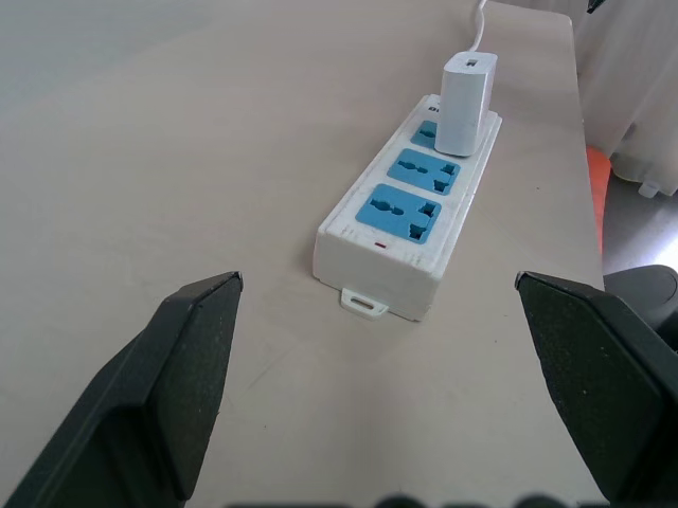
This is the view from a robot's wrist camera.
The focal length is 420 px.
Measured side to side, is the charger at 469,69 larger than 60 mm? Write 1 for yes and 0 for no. 0
